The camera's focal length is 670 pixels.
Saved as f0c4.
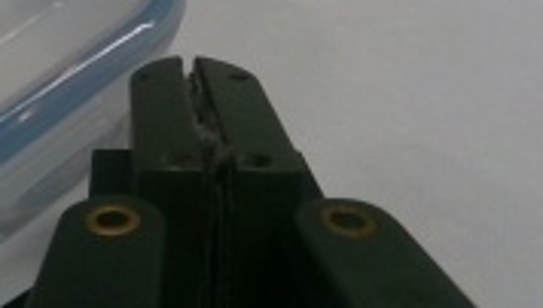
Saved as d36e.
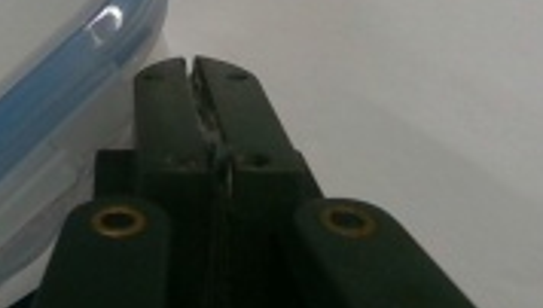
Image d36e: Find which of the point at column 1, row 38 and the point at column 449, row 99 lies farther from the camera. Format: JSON {"result": "point at column 449, row 99"}
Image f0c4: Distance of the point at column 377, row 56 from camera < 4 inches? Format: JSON {"result": false}
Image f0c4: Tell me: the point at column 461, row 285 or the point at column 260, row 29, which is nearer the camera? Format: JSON {"result": "point at column 461, row 285"}
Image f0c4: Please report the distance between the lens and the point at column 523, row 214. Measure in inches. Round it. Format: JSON {"result_in": 7}
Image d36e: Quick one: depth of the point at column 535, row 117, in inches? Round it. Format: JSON {"result_in": 5}
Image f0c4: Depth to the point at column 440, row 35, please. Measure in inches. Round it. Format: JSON {"result_in": 7}
